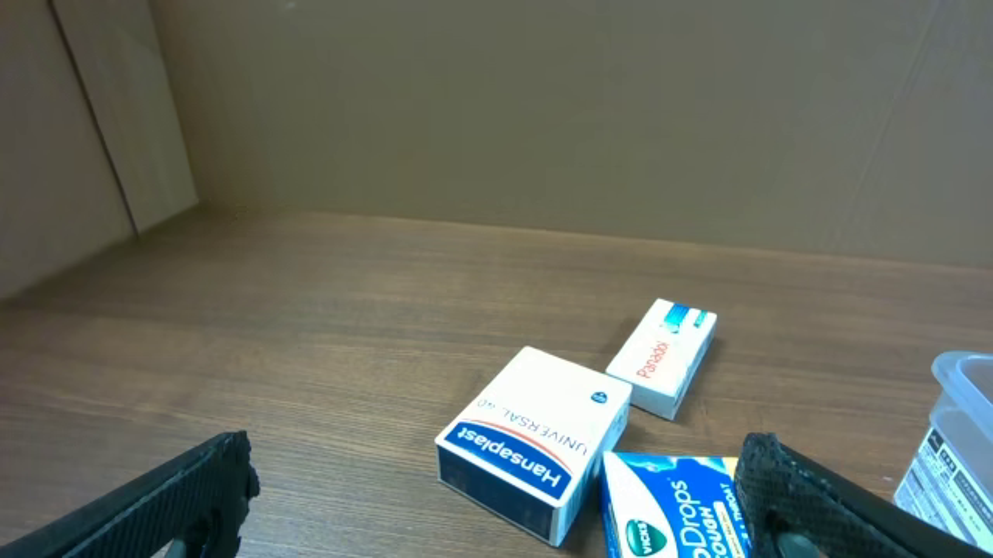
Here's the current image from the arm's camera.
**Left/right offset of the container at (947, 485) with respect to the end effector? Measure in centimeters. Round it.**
From here, 21 cm to the right.

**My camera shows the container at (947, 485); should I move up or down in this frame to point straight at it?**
The gripper should go down.

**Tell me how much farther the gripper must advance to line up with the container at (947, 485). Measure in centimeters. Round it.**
Looks like 9 cm.

